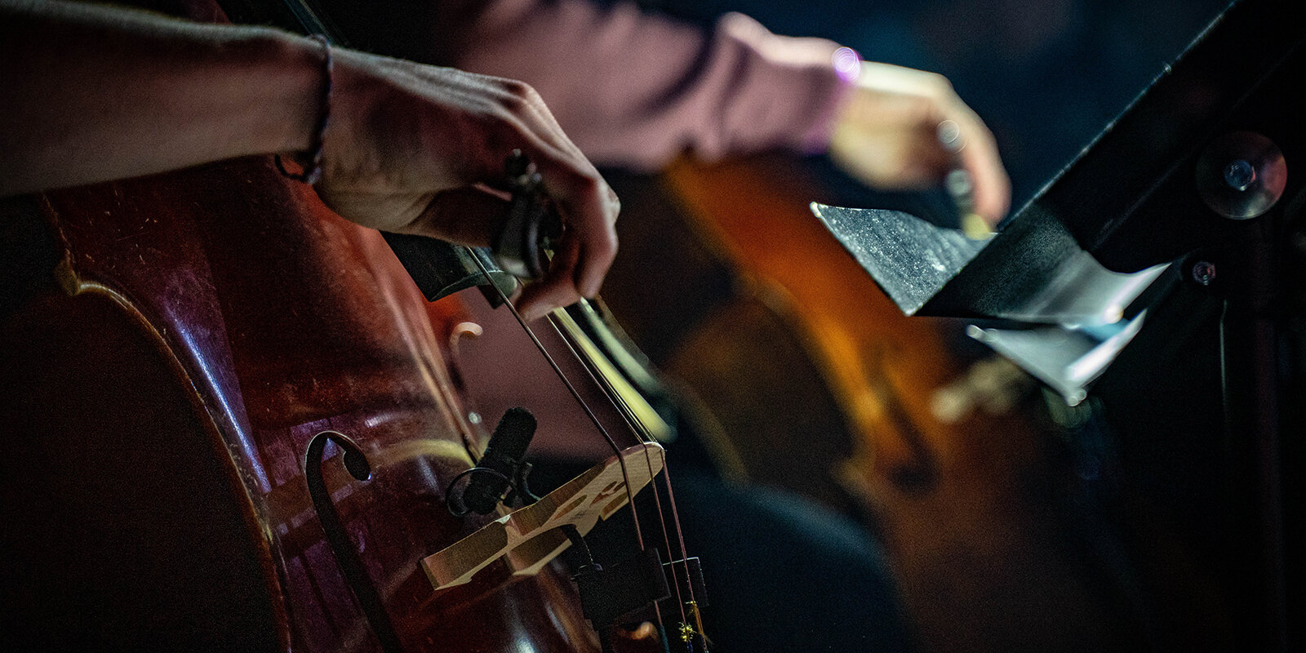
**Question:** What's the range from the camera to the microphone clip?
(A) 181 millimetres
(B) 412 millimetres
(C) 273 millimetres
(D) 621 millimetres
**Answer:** B

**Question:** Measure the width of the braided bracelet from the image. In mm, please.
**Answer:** 5 millimetres.

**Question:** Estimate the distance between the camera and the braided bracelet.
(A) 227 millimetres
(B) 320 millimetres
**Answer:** B

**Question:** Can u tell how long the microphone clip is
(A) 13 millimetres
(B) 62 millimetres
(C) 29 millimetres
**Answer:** B

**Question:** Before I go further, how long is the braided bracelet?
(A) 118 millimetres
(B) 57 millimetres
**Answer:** B

